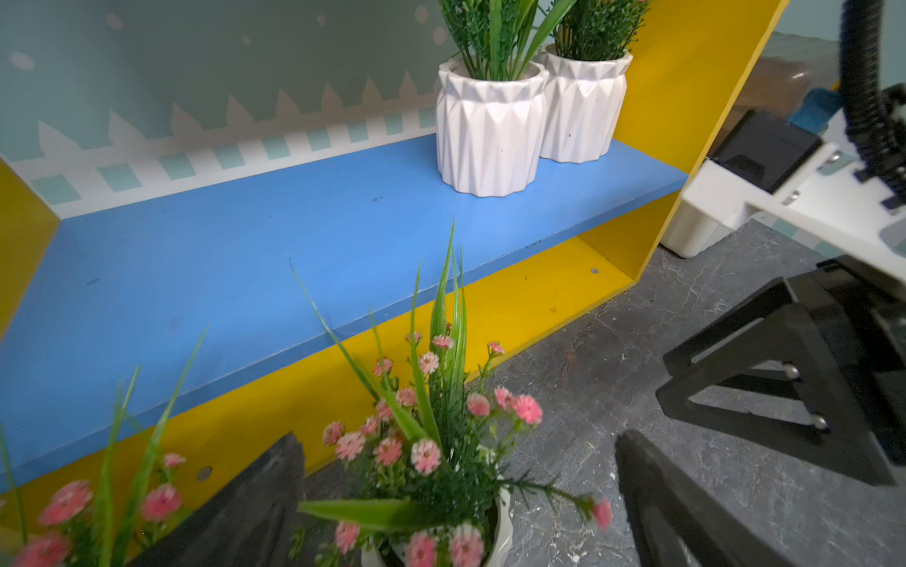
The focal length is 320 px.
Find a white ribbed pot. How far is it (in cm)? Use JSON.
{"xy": [489, 113], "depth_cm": 22.7}
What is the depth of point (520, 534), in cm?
22.8
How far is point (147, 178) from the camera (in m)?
0.407
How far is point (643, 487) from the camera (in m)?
0.082
